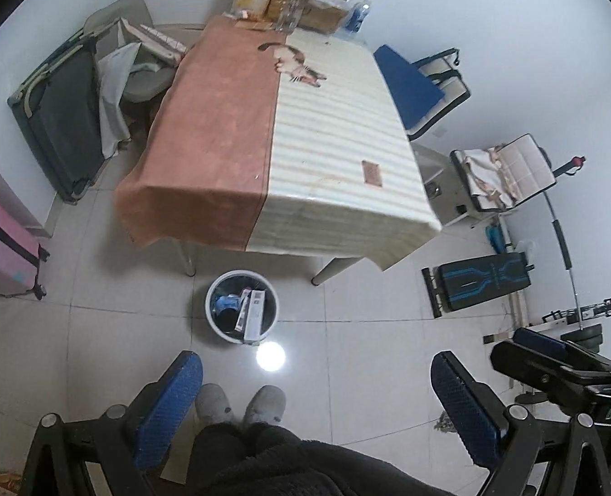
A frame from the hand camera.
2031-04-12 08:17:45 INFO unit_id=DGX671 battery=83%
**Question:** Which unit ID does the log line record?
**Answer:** The log line records the unit ID DGX671.

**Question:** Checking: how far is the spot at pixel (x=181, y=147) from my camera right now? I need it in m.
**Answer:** I'd say 0.518 m.

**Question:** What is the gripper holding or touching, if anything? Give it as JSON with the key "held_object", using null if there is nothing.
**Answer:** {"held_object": null}

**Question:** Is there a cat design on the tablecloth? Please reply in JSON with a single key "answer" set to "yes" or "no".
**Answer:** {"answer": "yes"}

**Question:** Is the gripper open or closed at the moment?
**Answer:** The gripper is open, with its two jaws wide apart.

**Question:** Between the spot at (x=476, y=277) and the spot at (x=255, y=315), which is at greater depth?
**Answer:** The spot at (x=476, y=277), I'd say.

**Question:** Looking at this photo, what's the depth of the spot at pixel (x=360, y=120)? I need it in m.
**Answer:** About 0.745 m.

